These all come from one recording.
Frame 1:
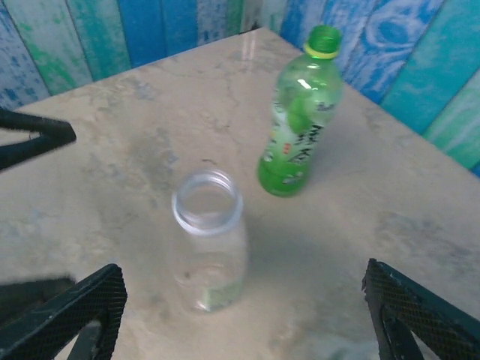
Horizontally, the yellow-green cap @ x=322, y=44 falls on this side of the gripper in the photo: right
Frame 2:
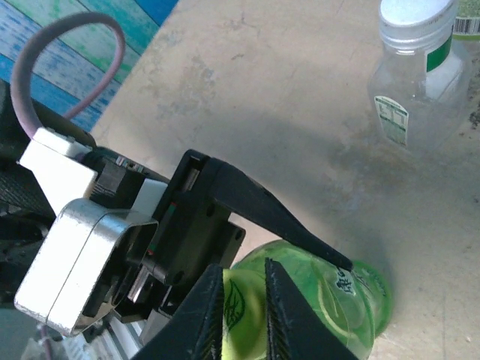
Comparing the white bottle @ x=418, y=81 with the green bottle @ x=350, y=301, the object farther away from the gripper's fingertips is the white bottle.
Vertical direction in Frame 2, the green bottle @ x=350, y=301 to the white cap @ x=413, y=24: up.
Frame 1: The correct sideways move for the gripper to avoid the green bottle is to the left.
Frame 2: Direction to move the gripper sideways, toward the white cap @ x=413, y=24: right.
